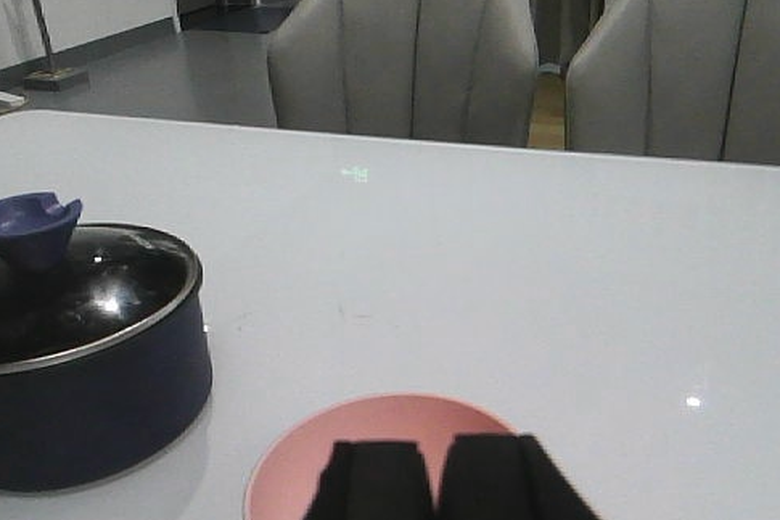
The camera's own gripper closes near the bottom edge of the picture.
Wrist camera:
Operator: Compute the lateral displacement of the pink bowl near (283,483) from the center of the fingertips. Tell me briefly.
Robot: 2.7 inches left or so.
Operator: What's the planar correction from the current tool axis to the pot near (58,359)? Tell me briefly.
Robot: The gripper should go 7.2 inches left and 4.2 inches down.
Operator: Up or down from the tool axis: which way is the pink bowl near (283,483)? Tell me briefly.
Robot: Move the gripper down.
